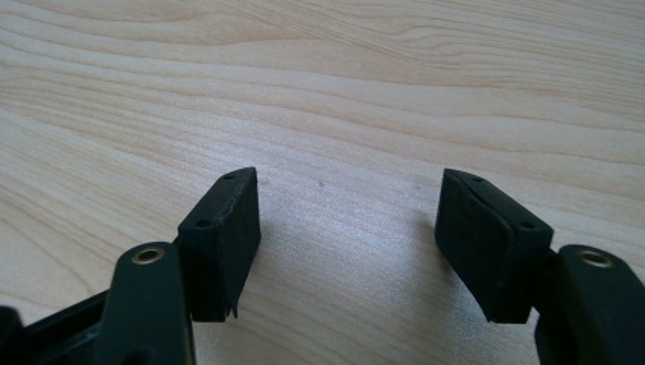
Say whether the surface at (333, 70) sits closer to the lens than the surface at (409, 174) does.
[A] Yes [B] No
[B]
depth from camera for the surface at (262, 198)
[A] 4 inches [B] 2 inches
[A]
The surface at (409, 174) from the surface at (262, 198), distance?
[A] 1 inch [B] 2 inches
[B]
